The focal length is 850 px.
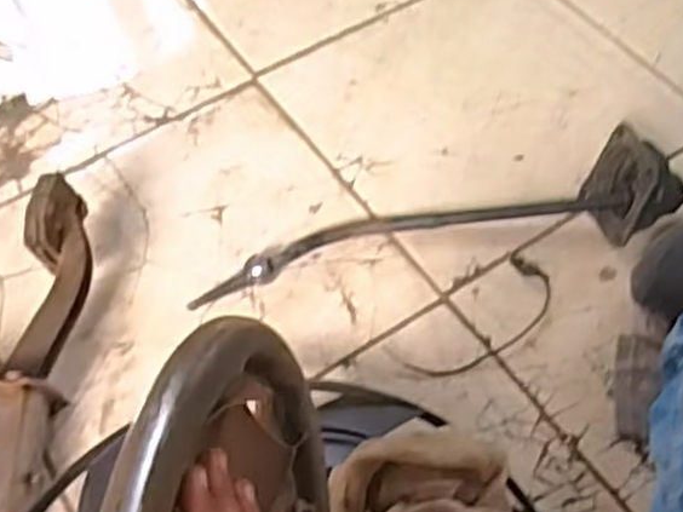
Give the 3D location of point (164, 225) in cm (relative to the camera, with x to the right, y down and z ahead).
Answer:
(-18.8, -3.2, 93.6)

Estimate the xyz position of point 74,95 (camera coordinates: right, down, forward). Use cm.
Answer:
(-31.4, -19.1, 105.6)

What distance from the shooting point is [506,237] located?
875 mm

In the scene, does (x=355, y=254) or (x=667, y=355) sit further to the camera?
(x=355, y=254)

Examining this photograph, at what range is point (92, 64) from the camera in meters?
1.080

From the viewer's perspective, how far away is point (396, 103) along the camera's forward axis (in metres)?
0.991

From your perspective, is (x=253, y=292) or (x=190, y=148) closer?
(x=253, y=292)

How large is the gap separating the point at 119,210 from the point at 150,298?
0.127 metres

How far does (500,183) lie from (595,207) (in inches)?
4.14

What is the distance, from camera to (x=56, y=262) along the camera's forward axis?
833 millimetres

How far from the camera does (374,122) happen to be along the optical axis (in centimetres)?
98.3

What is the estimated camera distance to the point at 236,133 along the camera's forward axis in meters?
0.994

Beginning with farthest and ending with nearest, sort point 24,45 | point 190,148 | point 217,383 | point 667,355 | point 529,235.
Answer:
1. point 24,45
2. point 190,148
3. point 529,235
4. point 667,355
5. point 217,383

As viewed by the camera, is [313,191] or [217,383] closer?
[217,383]

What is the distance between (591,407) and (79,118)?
0.675m

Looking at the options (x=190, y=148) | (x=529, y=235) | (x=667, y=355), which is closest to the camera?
(x=667, y=355)

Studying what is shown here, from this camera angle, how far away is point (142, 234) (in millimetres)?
933

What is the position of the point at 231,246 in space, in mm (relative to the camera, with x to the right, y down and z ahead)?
(-114, -10, 912)

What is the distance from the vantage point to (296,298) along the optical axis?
0.873 meters

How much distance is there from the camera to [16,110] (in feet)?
3.469

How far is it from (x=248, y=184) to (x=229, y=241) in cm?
7.5

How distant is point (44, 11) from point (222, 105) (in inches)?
11.80

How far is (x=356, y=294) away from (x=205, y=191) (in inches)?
8.46
